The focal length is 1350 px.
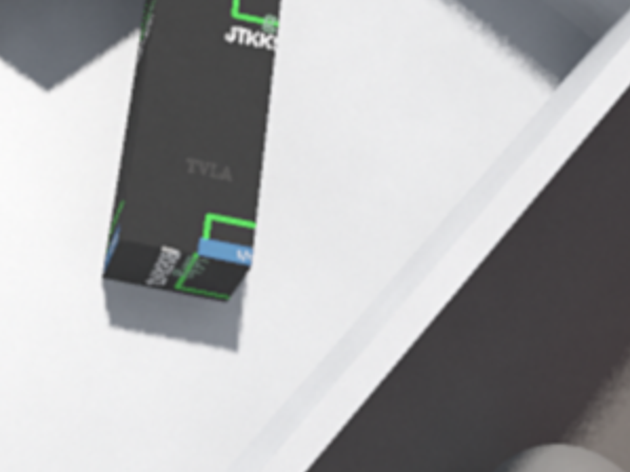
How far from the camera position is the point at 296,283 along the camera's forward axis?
516 mm

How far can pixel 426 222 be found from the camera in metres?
0.54

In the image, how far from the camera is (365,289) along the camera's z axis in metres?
0.52

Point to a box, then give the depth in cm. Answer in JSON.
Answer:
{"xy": [205, 76], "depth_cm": 49.4}

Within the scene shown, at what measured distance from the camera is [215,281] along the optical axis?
0.48 m
